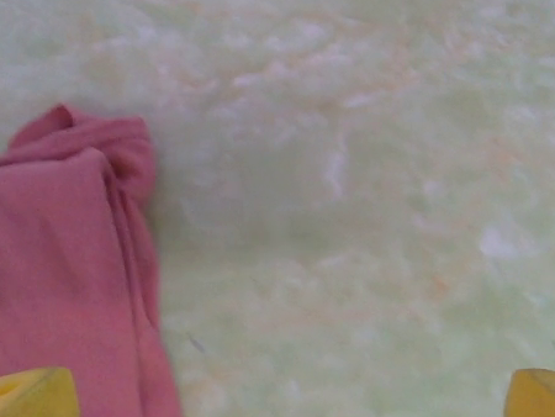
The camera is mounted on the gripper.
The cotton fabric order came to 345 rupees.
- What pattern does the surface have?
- It has a cloudy, marble-like pattern in pale green, white and peach.
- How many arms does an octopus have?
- Eight arms
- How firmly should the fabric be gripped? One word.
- Gently
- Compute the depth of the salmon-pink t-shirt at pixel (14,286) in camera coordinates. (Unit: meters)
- 0.231 meters
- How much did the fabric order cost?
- 345 rupees
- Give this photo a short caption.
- Folded pink cloth on a marbled surface
